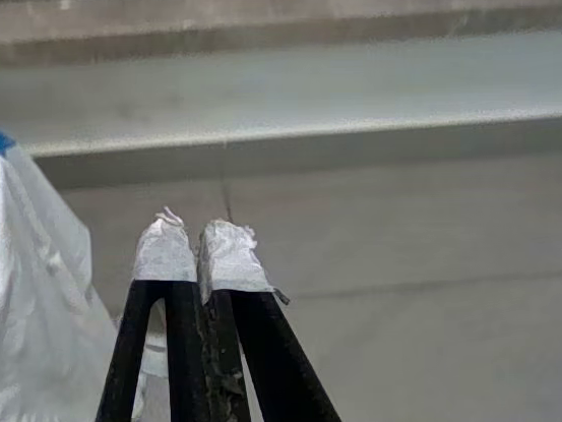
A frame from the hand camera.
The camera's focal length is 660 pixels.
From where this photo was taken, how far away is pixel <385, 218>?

100.8 cm

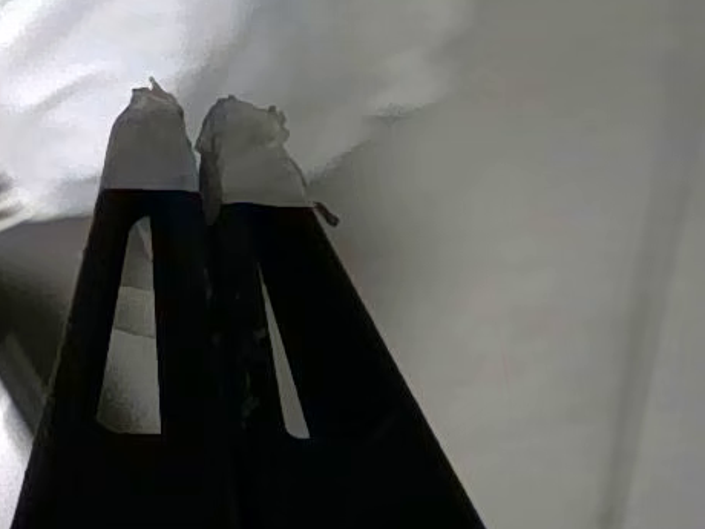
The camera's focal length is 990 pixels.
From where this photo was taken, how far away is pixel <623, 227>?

71.0 cm

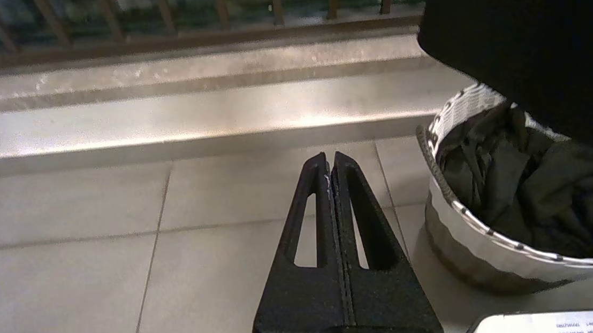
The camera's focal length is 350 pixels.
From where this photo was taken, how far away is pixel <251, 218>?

86.7 cm

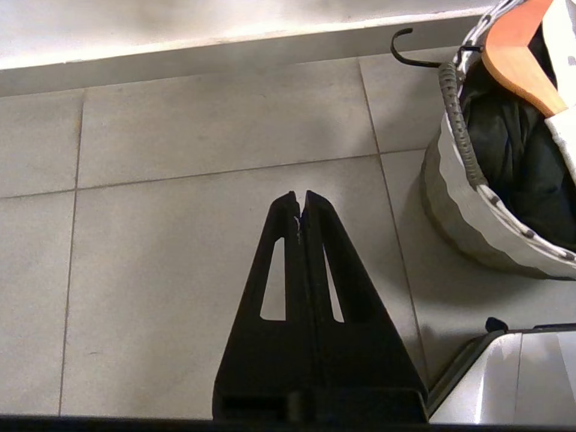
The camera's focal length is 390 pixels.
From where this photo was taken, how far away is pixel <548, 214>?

42.4 cm

